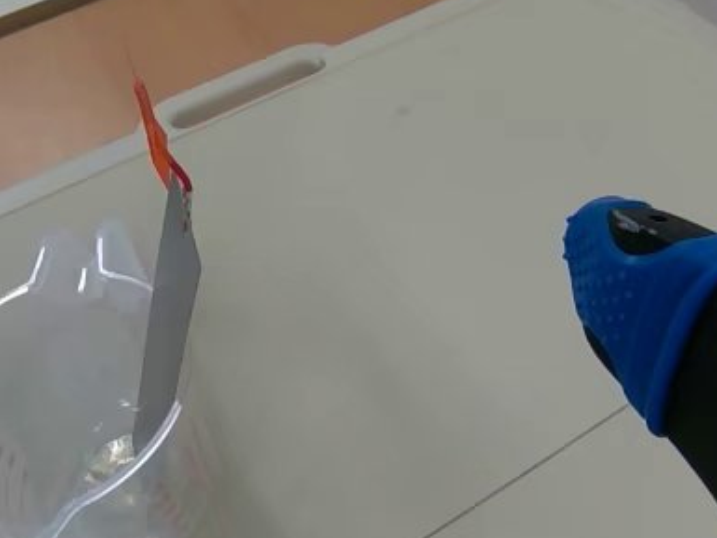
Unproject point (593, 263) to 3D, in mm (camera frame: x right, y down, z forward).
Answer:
(34, -1, 108)

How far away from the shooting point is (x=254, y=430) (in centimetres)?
32.4

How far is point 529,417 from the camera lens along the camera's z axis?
0.322 meters

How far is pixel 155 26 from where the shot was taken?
80.1 cm

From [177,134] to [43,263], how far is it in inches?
6.21

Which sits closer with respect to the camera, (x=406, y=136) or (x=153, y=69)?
(x=406, y=136)

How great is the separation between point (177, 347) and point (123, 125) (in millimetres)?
552

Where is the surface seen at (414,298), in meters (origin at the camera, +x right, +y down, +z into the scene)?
(0.027, 0.014, 0.356)

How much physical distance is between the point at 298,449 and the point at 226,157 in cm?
17.3

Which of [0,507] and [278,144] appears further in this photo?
[278,144]

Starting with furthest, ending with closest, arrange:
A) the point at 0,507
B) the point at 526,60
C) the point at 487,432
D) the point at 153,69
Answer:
the point at 153,69
the point at 526,60
the point at 487,432
the point at 0,507

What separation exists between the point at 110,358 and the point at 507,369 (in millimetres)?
172

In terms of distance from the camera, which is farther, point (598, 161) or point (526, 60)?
point (526, 60)

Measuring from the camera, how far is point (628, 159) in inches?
15.54

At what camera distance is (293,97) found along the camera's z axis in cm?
43.1

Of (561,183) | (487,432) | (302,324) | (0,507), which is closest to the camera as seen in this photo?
(0,507)

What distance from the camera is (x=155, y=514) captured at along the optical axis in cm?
26.7

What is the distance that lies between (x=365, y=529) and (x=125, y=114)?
55.6 centimetres

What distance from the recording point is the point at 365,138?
0.411 metres

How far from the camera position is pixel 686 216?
37.4 cm

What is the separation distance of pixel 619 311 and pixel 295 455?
0.777 feet

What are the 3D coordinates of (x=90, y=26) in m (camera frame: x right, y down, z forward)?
(-0.309, -0.278, 0.807)

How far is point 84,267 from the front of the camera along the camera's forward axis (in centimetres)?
27.4
